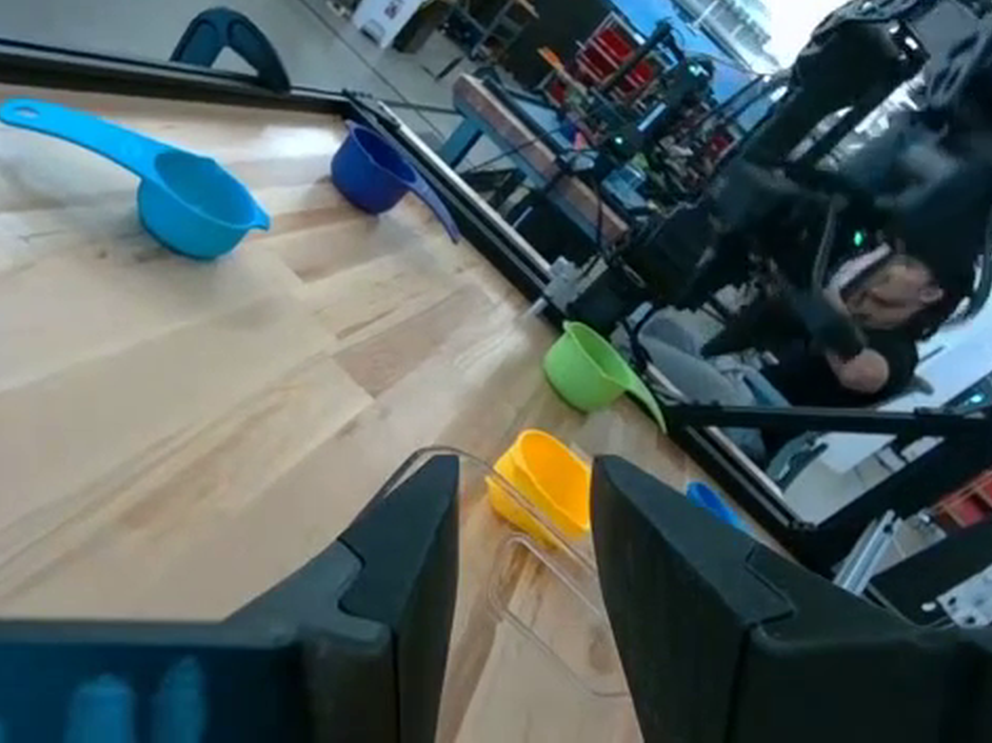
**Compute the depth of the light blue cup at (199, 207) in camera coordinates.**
~40 cm

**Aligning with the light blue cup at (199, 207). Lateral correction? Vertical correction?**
left 17 cm, then up 1 cm

